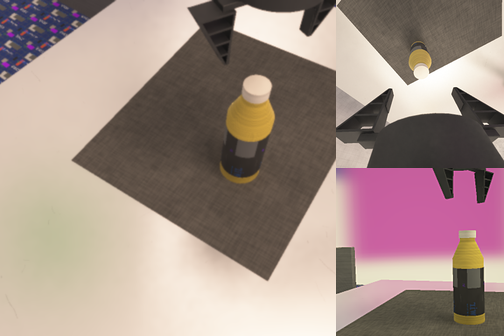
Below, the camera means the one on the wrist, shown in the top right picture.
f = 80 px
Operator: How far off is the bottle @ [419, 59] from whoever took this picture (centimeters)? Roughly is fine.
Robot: Approximately 17 centimeters.
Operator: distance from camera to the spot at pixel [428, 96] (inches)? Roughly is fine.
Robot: Roughly 17 inches.
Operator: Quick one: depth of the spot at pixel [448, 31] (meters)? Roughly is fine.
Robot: That's 0.26 meters.
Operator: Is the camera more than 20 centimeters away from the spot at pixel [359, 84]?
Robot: yes
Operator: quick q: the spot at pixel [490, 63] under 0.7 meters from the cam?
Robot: yes
